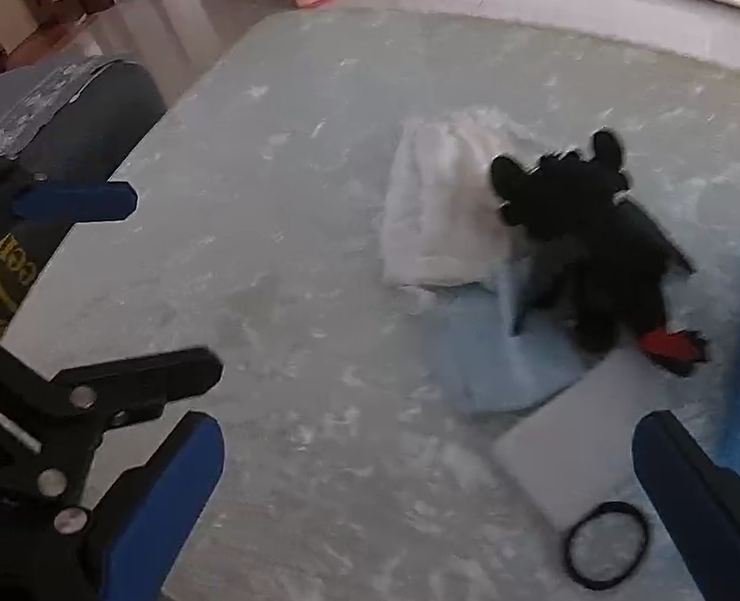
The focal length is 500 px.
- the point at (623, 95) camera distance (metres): 0.354
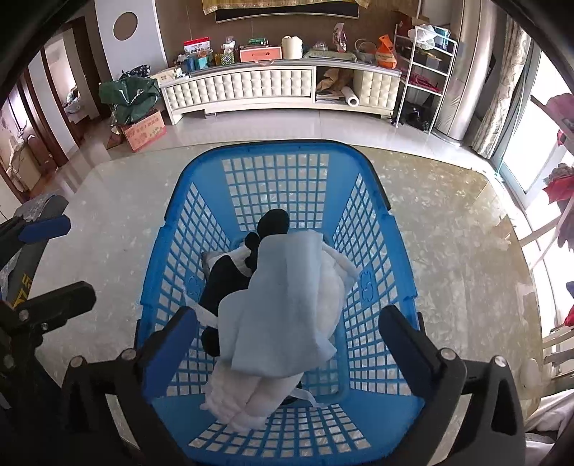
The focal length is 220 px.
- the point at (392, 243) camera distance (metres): 0.133
